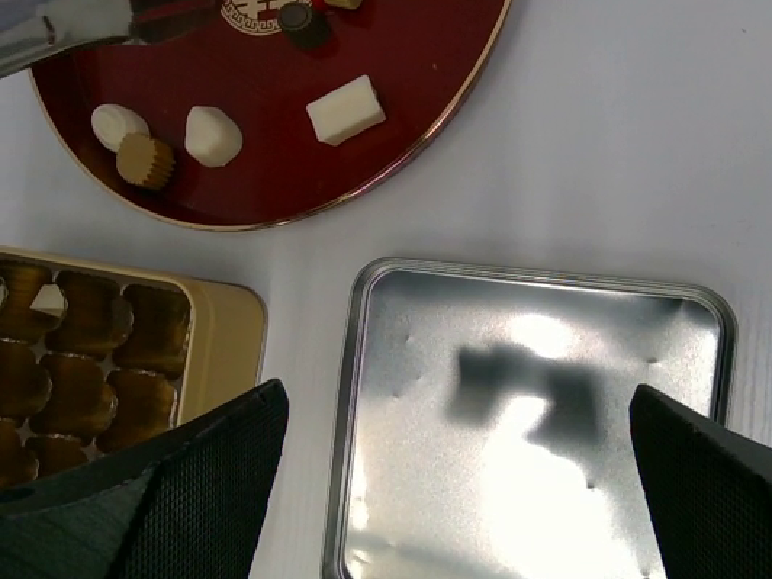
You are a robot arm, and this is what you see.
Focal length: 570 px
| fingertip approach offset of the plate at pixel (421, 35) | 8.9in |
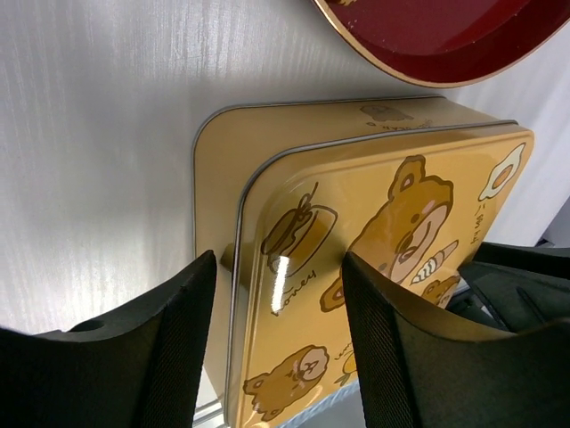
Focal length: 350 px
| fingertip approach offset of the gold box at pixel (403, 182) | 0.8in |
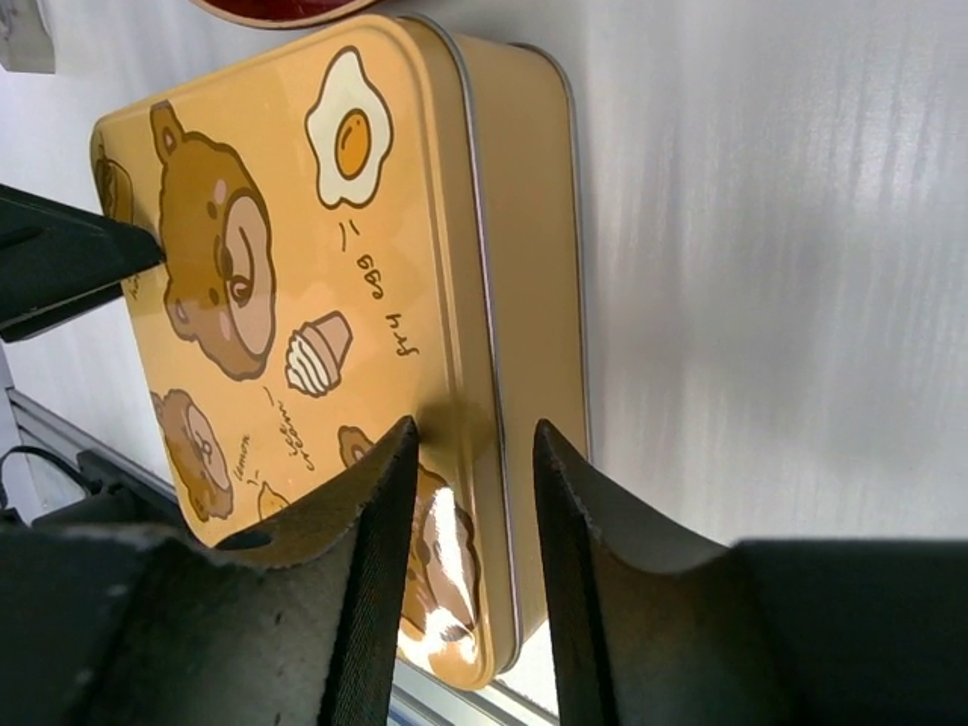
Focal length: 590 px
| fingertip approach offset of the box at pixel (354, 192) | 1.6in |
